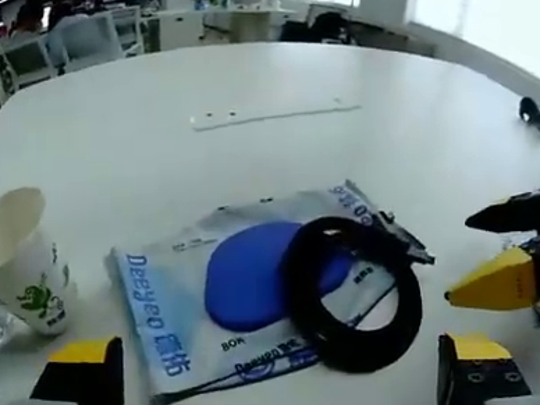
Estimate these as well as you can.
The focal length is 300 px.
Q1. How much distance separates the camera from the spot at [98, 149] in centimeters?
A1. Approximately 32.8 centimetres.

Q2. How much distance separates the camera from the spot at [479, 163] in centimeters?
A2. Approximately 38.5 centimetres.

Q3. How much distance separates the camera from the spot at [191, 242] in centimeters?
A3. Approximately 21.1 centimetres.

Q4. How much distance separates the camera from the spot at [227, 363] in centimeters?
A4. Approximately 14.8 centimetres.

